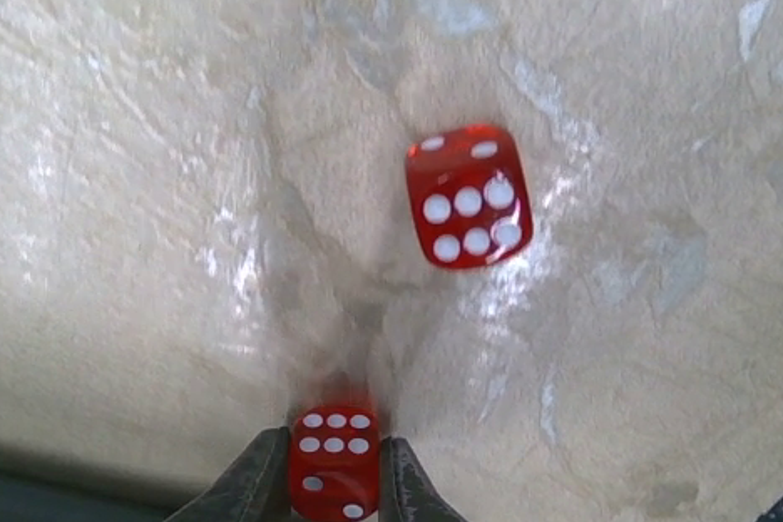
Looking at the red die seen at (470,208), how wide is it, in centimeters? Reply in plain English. Side to side, the width of the red die seen at (470,208) is about 1.7 cm.
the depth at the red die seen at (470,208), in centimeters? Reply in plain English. The camera is separated from the red die seen at (470,208) by 10.7 cm.
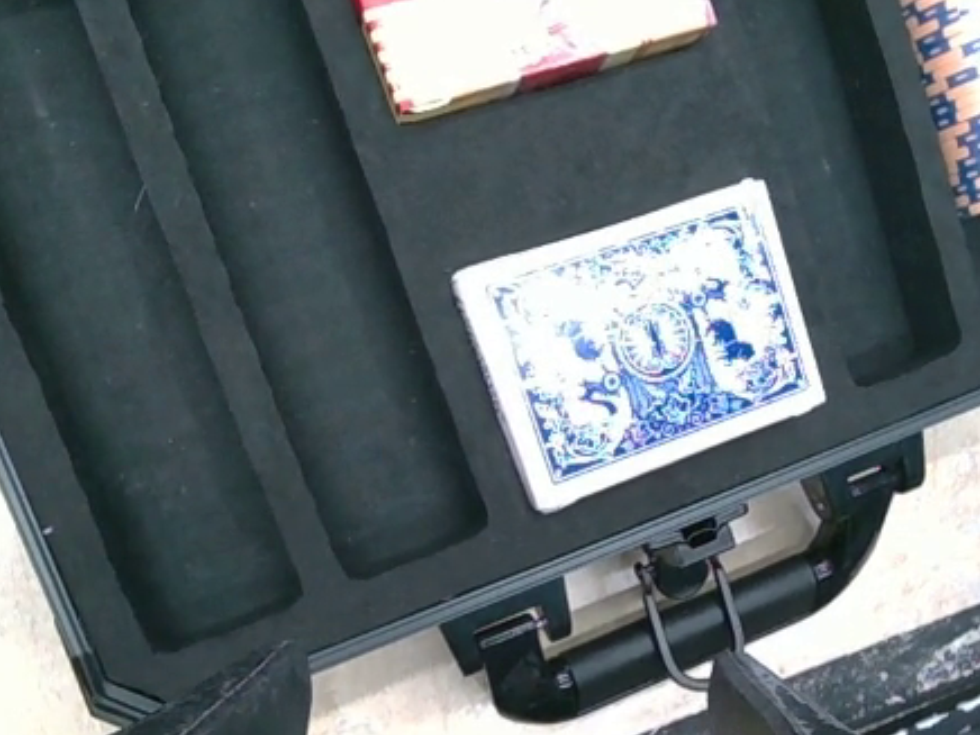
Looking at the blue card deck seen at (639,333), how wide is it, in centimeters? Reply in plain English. Side to side, the width of the blue card deck seen at (639,333) is about 6.5 cm.
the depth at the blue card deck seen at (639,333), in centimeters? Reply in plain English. The camera is separated from the blue card deck seen at (639,333) by 26.2 cm.
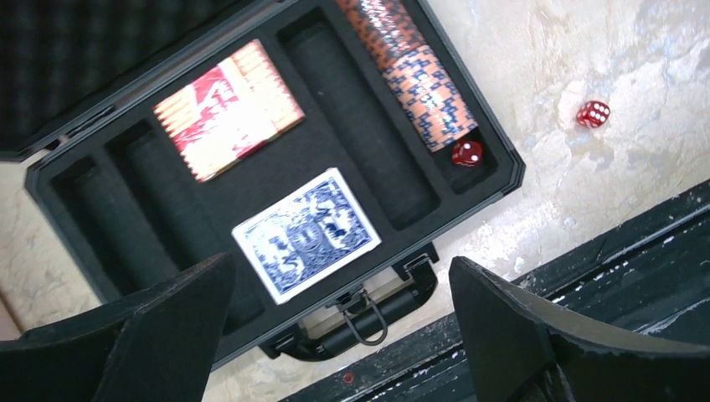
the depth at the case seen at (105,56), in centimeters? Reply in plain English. The camera is separated from the case seen at (105,56) by 25.9 cm.
